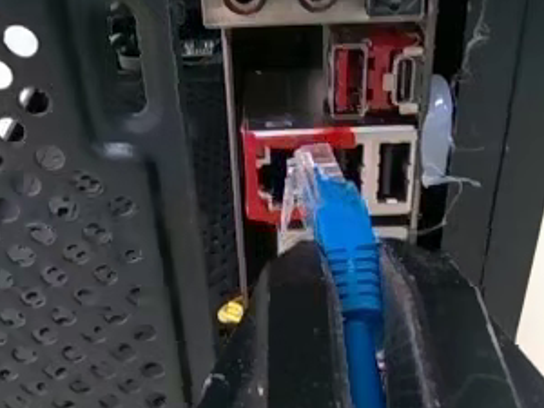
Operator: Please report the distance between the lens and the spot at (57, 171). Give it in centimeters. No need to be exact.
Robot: 13 centimeters
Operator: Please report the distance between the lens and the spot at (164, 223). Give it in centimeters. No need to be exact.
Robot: 14 centimeters
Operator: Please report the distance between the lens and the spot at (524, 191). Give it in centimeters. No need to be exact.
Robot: 14 centimeters
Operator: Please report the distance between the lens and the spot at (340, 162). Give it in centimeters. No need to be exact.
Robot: 14 centimeters
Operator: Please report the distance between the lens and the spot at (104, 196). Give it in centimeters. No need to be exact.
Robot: 13 centimeters
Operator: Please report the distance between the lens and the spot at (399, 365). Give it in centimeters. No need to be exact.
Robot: 7 centimeters
